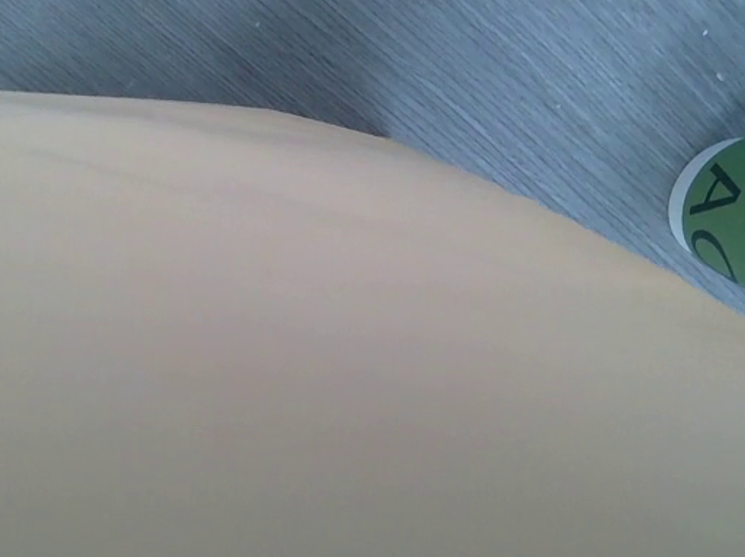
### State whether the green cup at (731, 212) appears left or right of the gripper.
Right

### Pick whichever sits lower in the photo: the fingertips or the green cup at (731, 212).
The fingertips

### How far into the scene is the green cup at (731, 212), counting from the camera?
About 22.8 cm

